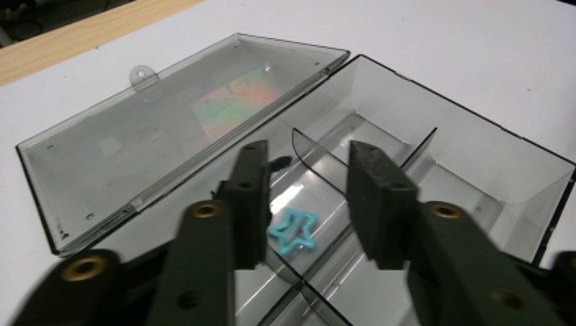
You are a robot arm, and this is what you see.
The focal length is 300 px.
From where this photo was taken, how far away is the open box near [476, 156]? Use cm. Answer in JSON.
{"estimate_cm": 16.7}
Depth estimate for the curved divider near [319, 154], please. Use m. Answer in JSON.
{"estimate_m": 0.164}
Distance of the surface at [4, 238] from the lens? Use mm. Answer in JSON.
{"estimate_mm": 154}
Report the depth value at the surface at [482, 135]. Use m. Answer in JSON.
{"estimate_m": 0.156}
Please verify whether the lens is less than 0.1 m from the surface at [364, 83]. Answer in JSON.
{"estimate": false}
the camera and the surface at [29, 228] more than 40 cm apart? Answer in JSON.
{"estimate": false}
